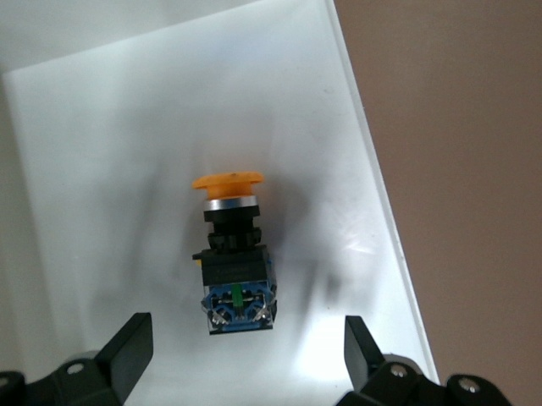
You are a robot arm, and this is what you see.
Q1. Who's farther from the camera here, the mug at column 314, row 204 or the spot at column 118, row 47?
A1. can't see any mug

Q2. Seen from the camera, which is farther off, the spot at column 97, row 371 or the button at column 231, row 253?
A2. button at column 231, row 253

